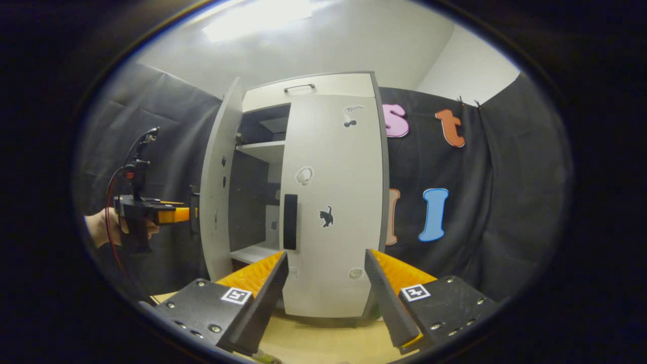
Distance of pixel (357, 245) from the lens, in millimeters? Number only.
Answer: 408
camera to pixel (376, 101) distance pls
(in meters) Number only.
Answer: 0.445
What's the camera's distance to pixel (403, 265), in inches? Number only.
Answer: 4.1
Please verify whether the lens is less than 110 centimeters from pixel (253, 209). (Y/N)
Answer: Y
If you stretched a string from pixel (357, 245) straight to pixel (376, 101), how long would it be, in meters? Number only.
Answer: 0.506
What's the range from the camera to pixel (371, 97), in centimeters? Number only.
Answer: 44.5
